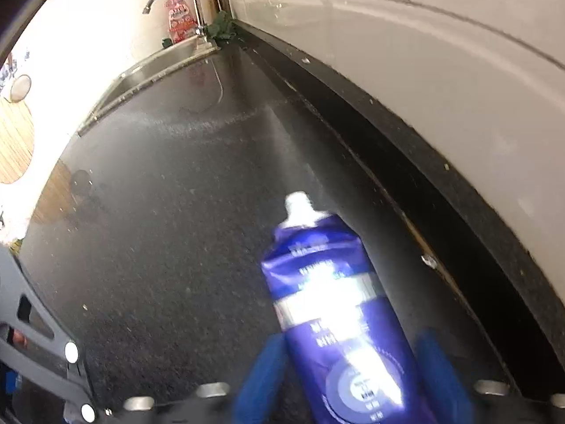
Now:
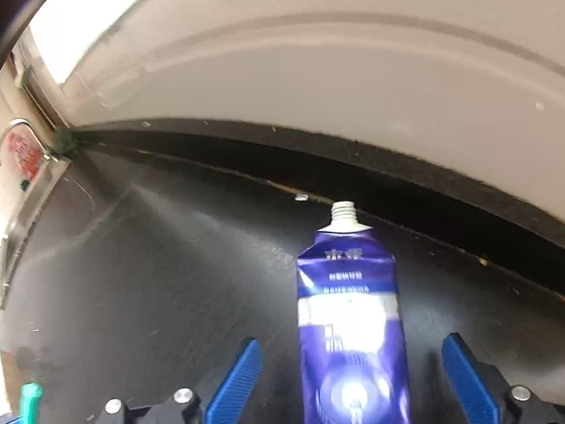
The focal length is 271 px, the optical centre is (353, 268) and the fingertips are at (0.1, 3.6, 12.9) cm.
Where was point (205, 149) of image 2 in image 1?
[350, 125]
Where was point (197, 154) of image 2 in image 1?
[339, 124]
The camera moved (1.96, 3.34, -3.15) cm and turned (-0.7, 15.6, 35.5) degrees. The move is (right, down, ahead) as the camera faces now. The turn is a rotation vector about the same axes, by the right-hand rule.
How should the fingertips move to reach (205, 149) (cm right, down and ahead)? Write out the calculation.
Same point in image 1: (350, 125)
Lens distortion: too large to triangulate
Depth by eye ~ 20.8 cm
Right of the camera ~ -13.9 cm
Down from the camera ~ -11.2 cm
Offset = (right, down, depth) - fingertips = (-13.9, -11.2, 20.8) - (0.1, 3.6, 12.9) = (-14.0, -14.8, 7.9) cm
Between the fingers? no
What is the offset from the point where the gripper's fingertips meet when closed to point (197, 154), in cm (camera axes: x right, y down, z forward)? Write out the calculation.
Same point in image 1: (339, 124)
Lens distortion: too large to triangulate
Depth by eye ~ 21.8 cm
Right of the camera ~ -15.5 cm
Down from the camera ~ -11.3 cm
Offset = (right, down, depth) - fingertips = (-15.5, -11.3, 21.8) - (0.1, 3.6, 12.9) = (-15.6, -14.9, 8.9) cm
Between the fingers? no
